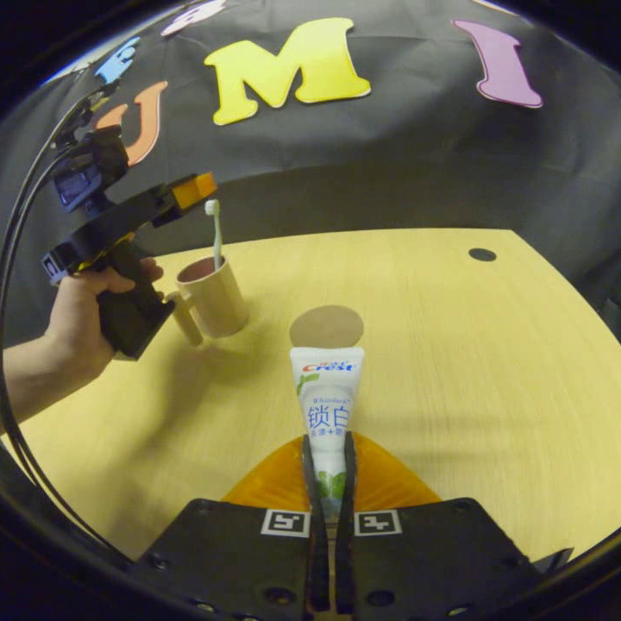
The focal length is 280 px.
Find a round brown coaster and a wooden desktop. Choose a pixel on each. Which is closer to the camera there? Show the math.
Round brown coaster: pixel (326, 327), depth ≈ 34.0 cm
Wooden desktop: pixel (472, 362), depth ≈ 26.7 cm
Depths: 26.7 < 34.0
Closer: wooden desktop
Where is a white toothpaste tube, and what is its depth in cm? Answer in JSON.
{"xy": [327, 397], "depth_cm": 15.0}
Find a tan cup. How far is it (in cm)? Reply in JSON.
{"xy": [211, 297], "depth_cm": 30.3}
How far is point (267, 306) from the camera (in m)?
0.389
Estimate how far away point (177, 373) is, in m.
0.301
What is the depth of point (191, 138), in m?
0.436
